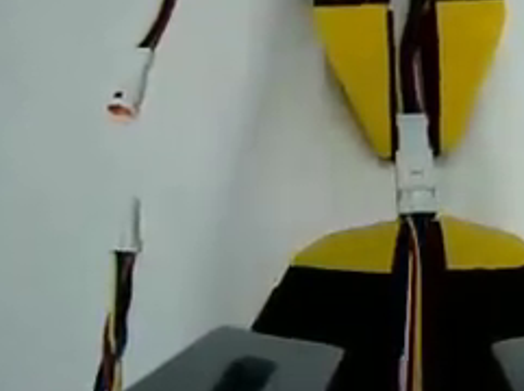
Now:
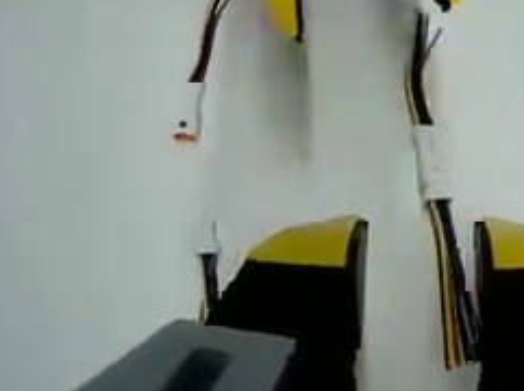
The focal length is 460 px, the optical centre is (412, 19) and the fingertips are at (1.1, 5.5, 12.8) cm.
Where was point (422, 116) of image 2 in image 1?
[409, 101]
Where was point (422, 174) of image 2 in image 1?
[400, 179]
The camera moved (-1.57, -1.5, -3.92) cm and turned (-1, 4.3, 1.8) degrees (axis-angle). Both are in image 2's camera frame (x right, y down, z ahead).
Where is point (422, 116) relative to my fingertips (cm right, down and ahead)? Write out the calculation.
Same point in image 1: (409, 101)
Lens distortion: small
With the camera's turn undone = (409, 101) rotated by (1, -4.3, -1.8) degrees = (377, 94)
Parallax in x = 377 − 422 = -45 px
Pixels from centre = 377 − 412 = -35 px
Depth = (focal length × move right − pixels from centre × move ahead) ÷ parallax = (460 × (-1.57) − (-35) × (-3.92)) ÷ (-45) = (-722.2 − 137.2) ÷ (-45) = -859.4 ÷ (-45) = 19.1 cm
Right of the camera = (x − centre x) × depth ÷ focal length = (422 − 412) × 19.1 ÷ 460 = 0.4 cm
Down from the camera = (y − centre y) × depth ÷ focal length = (116 − 19) × 19.1 ÷ 460 = 4.0 cm
Offset = (right, down, depth) − fingertips = (0.4, 4.0, 19.1) − (1.1, 5.5, 12.8) = (-0.7, -1.5, 6.3) cm
Would the fingertips close on that exact spot? no
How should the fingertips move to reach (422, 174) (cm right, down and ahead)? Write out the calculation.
Same point in image 1: (400, 179)
Lens distortion: small
With the camera's turn undone = (400, 179) rotated by (1, -4.3, -1.8) degrees = (370, 172)
Parallax in x = 370 − 422 = -52 px
Pixels from centre = 370 − 412 = -42 px
Depth = (focal length × move right − pixels from centre × move ahead) ÷ parallax = (460 × (-1.57) − (-42) × (-3.92)) ÷ (-52) = (-722.2 − 164.64) ÷ (-52) = -886.84 ÷ (-52) = 17.1 cm
Right of the camera ≈ 0.4 cm
Down from the camera ≈ 6.0 cm
Offset = (right, down, depth) − fingertips = (0.4, 6.0, 17.1) − (1.1, 5.5, 12.8) = (-0.7, 0.5, 4.3) cm
Would the fingertips close on that exact spot? no
